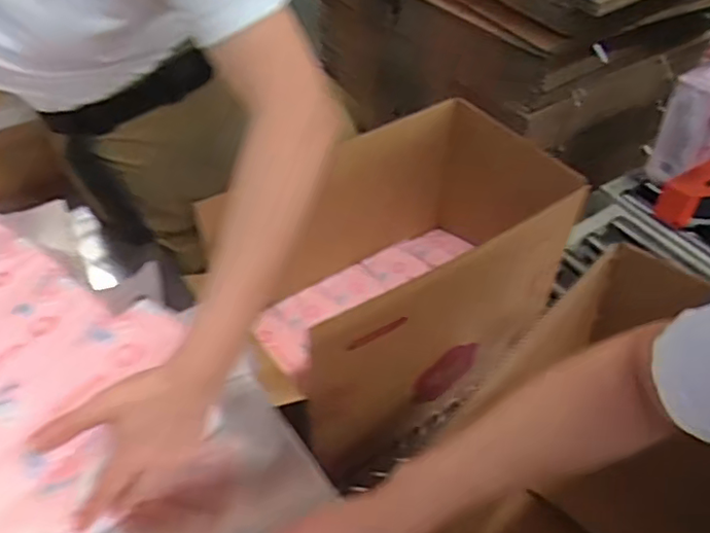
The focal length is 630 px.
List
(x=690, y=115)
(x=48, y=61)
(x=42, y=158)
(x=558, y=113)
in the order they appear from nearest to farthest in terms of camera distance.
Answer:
(x=48, y=61) → (x=42, y=158) → (x=690, y=115) → (x=558, y=113)

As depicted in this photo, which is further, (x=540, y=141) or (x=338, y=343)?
(x=540, y=141)

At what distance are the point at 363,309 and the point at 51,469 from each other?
1.116 feet

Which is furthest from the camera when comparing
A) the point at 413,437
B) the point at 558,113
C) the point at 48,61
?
the point at 558,113

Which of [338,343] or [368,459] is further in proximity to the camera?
[368,459]

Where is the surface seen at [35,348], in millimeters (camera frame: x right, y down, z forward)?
(-281, 72, 552)

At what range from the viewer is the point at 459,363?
3.041 feet

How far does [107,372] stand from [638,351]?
420mm

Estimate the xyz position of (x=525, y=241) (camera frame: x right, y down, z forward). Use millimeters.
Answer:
(225, -33, 827)

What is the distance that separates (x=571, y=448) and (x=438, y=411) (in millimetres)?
595

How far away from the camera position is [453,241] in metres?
1.111

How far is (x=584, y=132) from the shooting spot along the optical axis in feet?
5.589

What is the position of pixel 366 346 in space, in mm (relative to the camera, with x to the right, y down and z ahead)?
(14, 95, 744)

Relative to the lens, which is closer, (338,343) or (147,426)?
(147,426)

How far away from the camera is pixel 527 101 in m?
1.442

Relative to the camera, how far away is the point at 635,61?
5.123 ft

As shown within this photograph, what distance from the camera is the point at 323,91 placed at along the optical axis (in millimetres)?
631

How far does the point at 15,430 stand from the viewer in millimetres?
494

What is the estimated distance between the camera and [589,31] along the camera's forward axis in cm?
131.7

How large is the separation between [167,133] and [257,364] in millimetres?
273

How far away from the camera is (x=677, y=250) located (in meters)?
1.318

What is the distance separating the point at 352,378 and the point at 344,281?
300 mm

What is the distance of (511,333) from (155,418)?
63.5 cm
